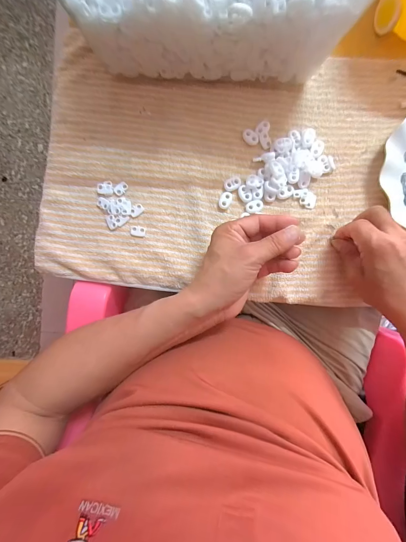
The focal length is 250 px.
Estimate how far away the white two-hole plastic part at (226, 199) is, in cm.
32.8
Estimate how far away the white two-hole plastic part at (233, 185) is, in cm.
32.7
